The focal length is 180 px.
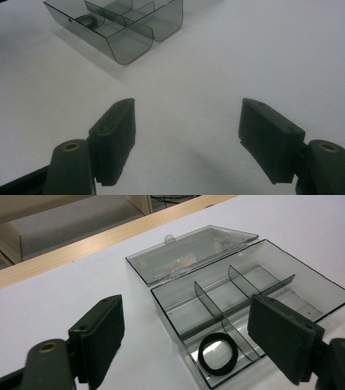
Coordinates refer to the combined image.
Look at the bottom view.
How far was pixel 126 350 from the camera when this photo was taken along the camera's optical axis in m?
0.210

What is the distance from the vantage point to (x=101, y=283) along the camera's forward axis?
0.281 metres

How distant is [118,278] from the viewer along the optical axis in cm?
28.6

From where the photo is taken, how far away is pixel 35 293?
0.278 meters

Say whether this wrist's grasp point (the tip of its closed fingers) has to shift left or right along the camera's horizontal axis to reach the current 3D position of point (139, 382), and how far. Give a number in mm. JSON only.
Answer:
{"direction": "left", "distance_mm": 45}

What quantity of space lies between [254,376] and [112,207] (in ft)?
6.289

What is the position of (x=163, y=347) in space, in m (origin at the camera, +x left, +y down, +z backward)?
(0.010, 0.066, -0.209)

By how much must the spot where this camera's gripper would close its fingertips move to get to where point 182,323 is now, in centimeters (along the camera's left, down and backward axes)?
(-0.3, 3.3, -11.2)

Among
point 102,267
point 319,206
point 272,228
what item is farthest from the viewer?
point 319,206

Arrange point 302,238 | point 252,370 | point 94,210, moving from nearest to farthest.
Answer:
point 252,370 → point 302,238 → point 94,210

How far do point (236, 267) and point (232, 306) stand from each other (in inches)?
3.03

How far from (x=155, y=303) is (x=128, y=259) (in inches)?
5.06

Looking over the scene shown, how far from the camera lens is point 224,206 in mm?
420

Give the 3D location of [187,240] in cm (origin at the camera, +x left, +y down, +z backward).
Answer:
(-3.0, -9.7, -33.4)

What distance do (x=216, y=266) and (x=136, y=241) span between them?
0.582ft

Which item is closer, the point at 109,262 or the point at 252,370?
the point at 252,370

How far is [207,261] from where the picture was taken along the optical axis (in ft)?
0.760

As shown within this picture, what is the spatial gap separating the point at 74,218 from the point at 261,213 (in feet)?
5.646

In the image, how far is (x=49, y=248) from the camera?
1347mm

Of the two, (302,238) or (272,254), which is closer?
(272,254)

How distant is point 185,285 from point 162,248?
0.376 ft

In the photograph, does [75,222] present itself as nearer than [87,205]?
Yes

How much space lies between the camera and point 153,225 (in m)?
0.420

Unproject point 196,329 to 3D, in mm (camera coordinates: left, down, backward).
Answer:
(-30, 45, -210)

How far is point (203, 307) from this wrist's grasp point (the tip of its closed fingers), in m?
0.130

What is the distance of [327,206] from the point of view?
0.399m

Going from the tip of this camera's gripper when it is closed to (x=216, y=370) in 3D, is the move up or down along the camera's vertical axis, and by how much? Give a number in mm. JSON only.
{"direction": "down", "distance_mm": 75}
